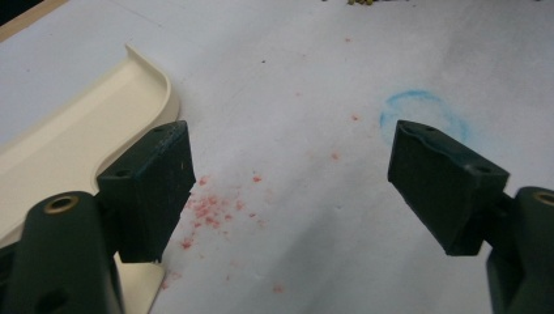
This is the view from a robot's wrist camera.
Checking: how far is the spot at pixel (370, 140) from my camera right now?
around 16cm

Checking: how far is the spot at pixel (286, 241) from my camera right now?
around 14cm

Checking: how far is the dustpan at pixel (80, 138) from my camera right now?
around 20cm

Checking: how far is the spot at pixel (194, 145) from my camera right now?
around 18cm

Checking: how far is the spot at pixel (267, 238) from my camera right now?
around 14cm

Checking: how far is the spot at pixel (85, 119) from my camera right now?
around 21cm

